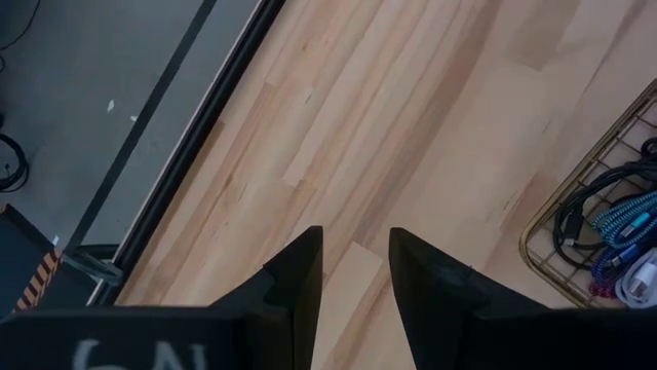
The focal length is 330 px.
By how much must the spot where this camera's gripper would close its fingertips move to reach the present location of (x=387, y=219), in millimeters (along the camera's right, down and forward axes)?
(56, 17, 278)

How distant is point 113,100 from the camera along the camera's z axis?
5.518ft

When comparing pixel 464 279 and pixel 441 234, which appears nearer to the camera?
pixel 464 279

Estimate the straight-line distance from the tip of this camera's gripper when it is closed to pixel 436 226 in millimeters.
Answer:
285

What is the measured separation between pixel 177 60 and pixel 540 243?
1.73m

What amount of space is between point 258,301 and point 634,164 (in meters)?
0.41

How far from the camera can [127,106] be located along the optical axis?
1647 millimetres

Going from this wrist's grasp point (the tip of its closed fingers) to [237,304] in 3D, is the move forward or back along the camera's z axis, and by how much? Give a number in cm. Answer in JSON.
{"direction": "back", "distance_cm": 5.0}

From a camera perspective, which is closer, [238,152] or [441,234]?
[441,234]

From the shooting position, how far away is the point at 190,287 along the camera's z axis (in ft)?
1.45

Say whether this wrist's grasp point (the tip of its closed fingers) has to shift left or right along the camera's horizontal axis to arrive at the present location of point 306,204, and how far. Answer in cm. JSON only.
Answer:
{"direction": "left", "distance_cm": 4.1}

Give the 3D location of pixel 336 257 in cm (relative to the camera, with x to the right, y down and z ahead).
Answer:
(0.6, 8.2, 39.7)

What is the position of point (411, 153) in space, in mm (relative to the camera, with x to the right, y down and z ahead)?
(94, -41, 391)

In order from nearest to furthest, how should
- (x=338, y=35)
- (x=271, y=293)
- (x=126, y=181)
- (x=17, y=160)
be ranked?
(x=271, y=293)
(x=338, y=35)
(x=126, y=181)
(x=17, y=160)

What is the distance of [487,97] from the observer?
0.38 meters

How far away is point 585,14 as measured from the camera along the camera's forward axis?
1.196 ft

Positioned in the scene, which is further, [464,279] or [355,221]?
[355,221]

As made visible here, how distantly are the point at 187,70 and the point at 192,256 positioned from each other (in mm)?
1399

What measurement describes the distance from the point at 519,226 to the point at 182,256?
16.54 inches

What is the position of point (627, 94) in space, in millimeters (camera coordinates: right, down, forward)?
(308, -98, 342)

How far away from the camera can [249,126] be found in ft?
1.49

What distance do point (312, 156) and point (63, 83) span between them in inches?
81.45

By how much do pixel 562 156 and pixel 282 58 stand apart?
0.36 metres

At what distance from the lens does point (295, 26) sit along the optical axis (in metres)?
0.46

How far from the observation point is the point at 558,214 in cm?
33.7

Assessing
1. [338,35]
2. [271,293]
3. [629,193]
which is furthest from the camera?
[338,35]

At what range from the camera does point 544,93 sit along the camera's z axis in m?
0.36
